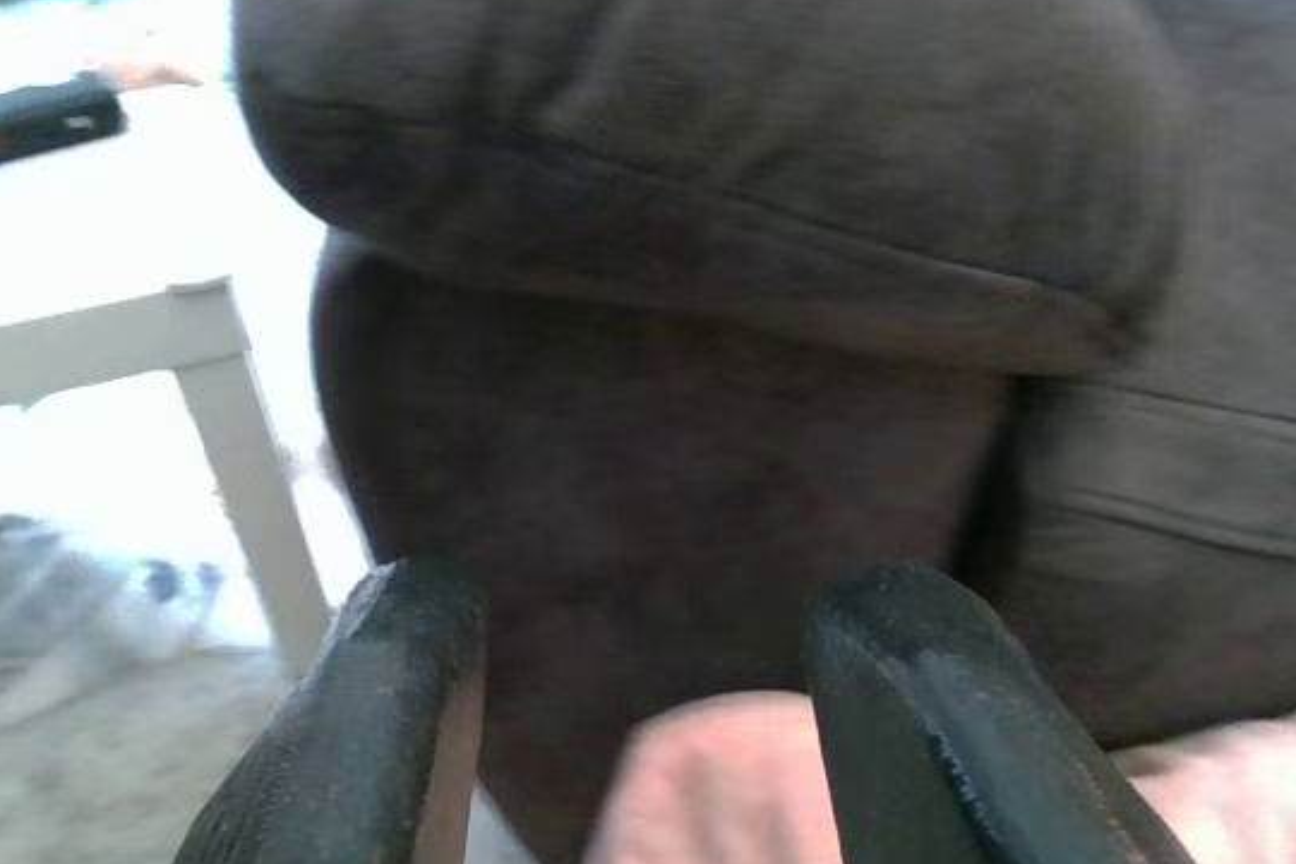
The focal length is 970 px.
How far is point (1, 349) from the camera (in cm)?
49.9
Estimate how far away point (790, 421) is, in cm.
29.7
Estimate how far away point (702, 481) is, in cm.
31.3
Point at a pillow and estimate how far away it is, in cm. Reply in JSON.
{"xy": [874, 159], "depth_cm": 20.4}
